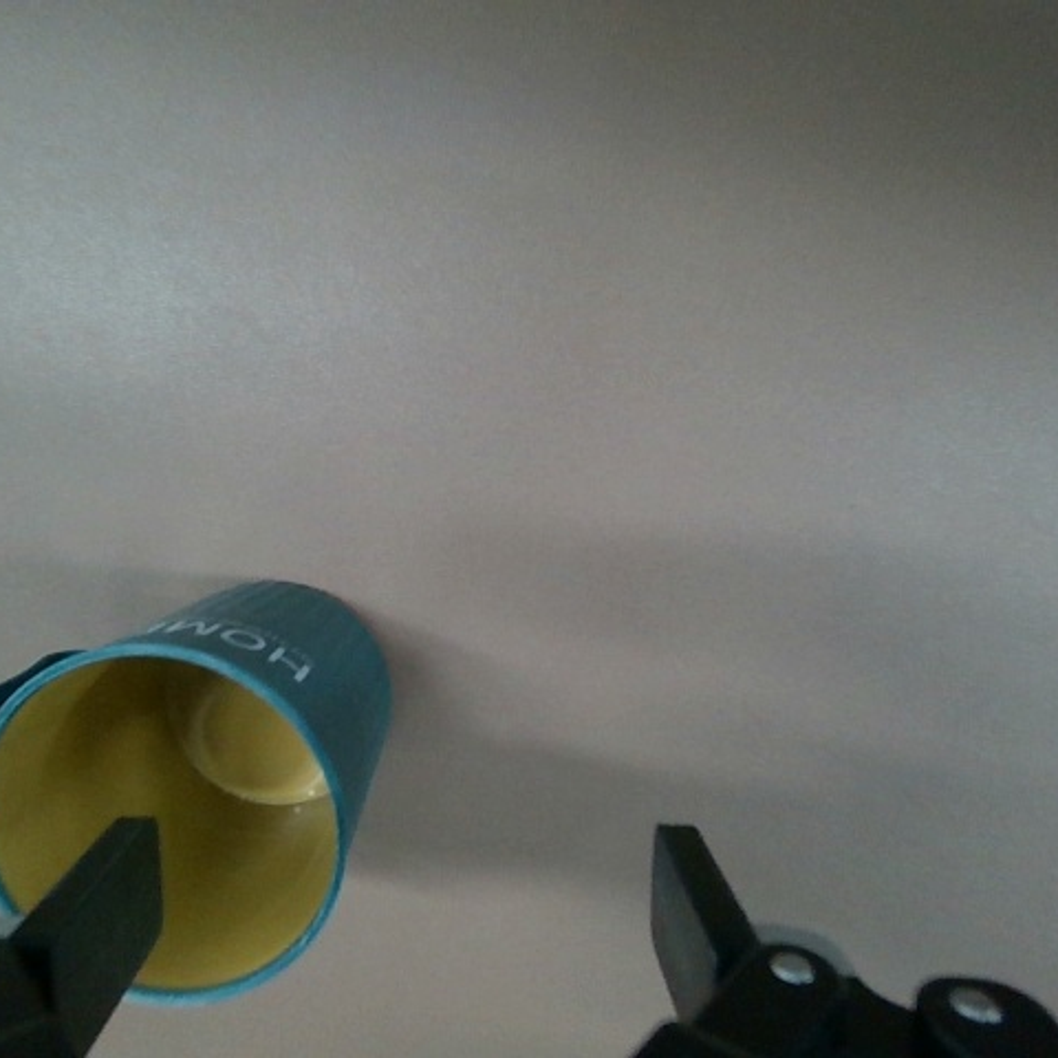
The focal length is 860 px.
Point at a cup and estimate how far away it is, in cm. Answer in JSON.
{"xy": [228, 721], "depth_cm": 27.7}
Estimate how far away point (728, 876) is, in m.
0.277
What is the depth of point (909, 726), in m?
0.268
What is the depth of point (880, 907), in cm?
27.5
